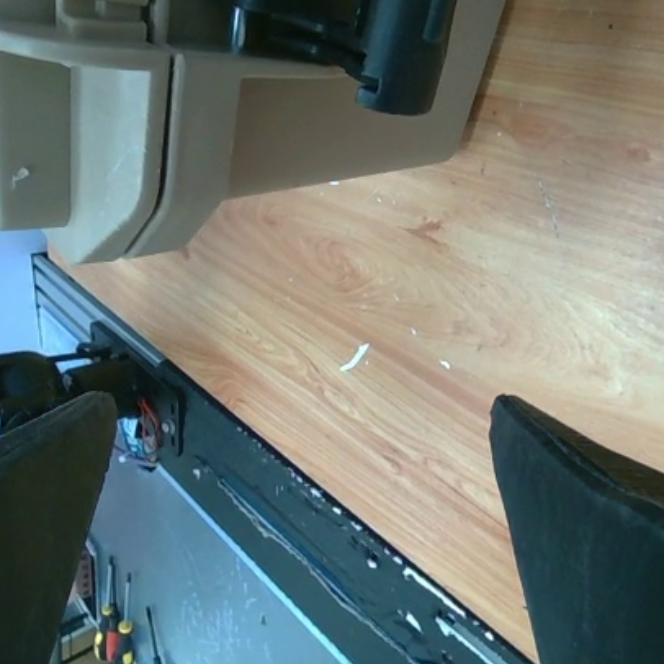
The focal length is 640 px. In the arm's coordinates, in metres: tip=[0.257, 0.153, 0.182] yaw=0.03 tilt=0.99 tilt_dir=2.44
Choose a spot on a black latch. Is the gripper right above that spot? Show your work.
Black latch: at (362, 5)
Where the gripper would land: (624, 301)
Gap right in the picture: about 0.001 m
Gap up in the picture: about 0.089 m
Picture right, in the arm's axes = (cos(yaw), sin(yaw)) = (cos(0.03), sin(0.03)) = (1.000, 0.030)
Picture up, in the arm's axes = (-sin(yaw), cos(yaw)) = (-0.030, 1.000)
Move = gap right * picture right + gap up * picture up = 0.001 * (1.000, 0.030) + 0.089 * (-0.030, 1.000) = (-0.002, 0.089) m
Target = tip + move = (0.257, 0.153) + (-0.002, 0.089) = (0.255, 0.242) m
Distance to move = sqrt((-0.002)^2 + 0.089^2) = 0.089 m
Lined up (within 0.02 m)? 0.089 >= 0.02, so no
